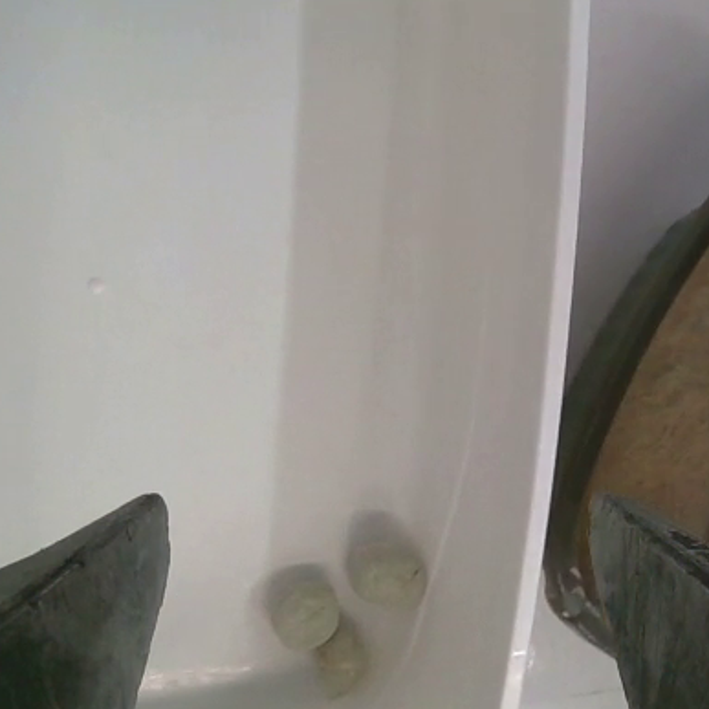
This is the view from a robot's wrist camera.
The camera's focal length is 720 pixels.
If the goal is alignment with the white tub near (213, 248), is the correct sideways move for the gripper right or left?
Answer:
Left.
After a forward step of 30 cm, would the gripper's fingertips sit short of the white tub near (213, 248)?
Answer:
No.
